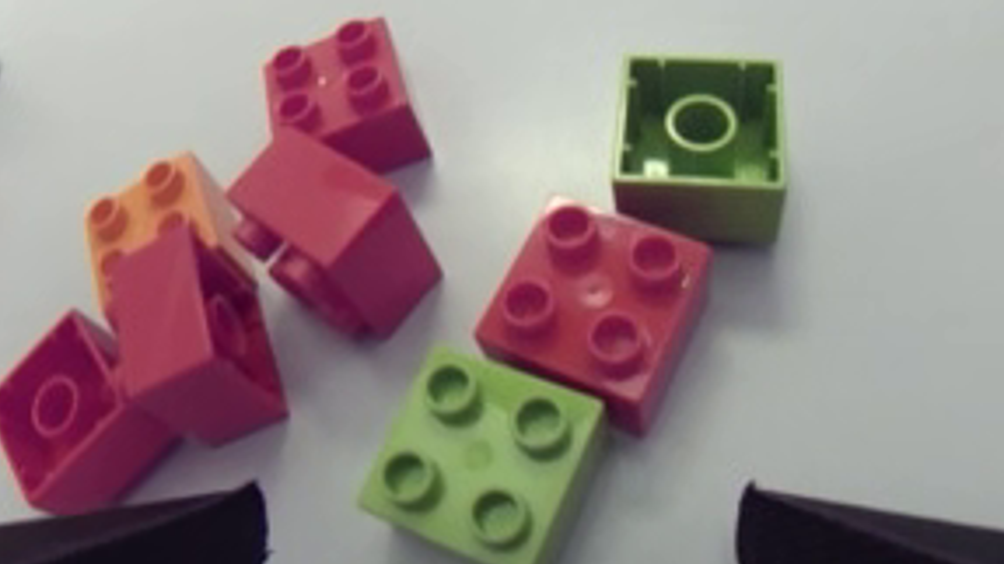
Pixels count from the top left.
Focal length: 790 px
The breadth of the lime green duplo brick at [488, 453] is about 0.033 metres.
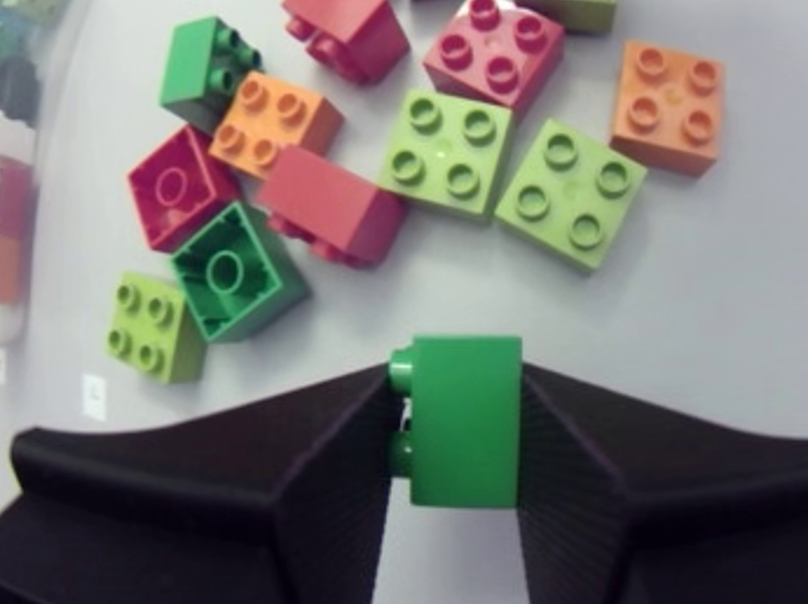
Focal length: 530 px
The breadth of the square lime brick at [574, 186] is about 0.031 metres.
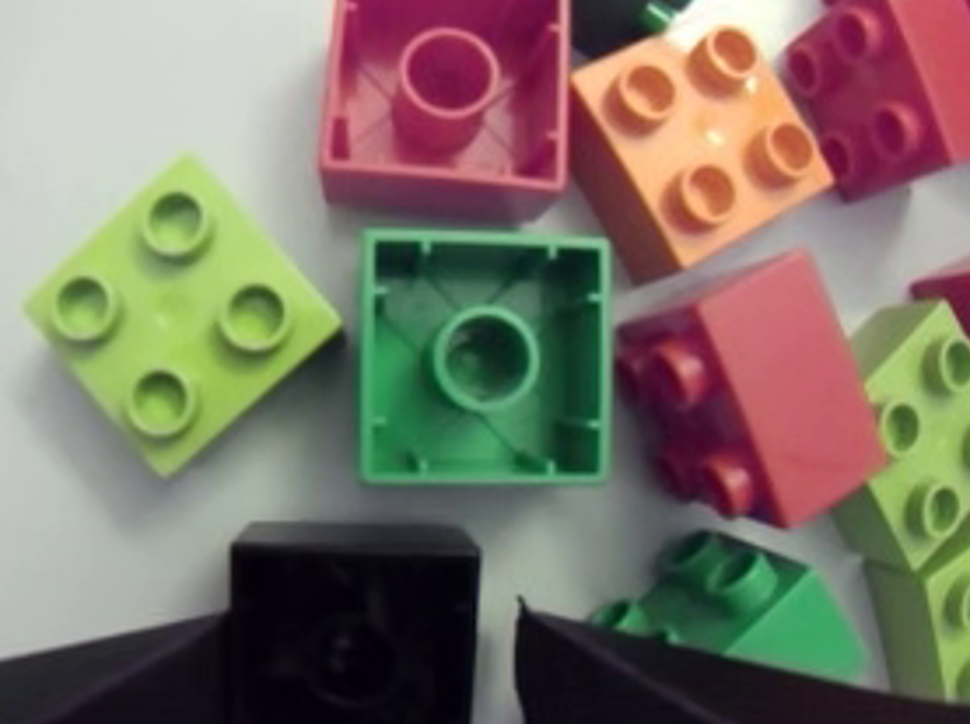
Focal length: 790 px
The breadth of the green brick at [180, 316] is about 0.030 metres.
